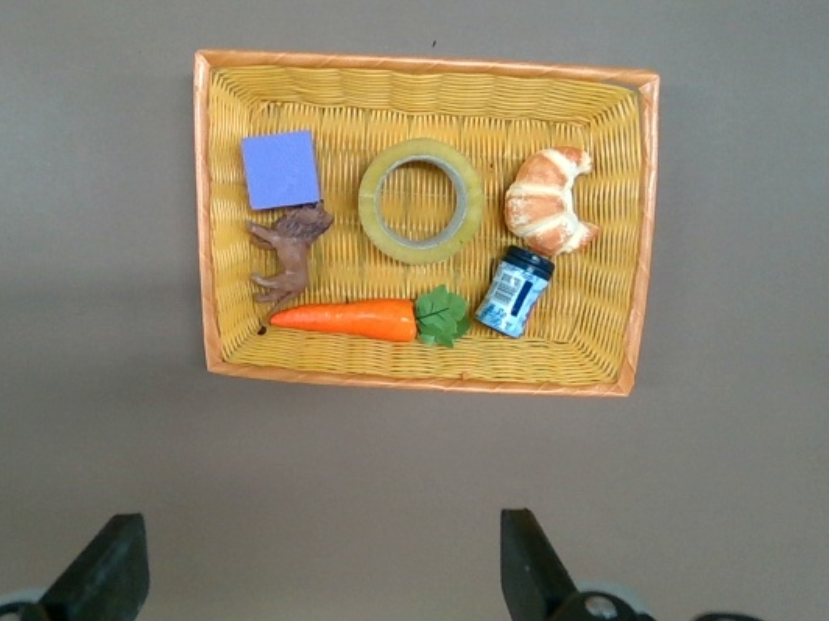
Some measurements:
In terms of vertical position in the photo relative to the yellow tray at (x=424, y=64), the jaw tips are further down.
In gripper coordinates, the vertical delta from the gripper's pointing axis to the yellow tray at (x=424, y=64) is 8.5 inches up.
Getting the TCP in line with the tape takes 0.9 inches to the right and 4.0 inches up.
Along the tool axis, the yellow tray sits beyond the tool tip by 14.3 inches.
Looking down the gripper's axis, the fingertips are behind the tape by 15.3 inches.
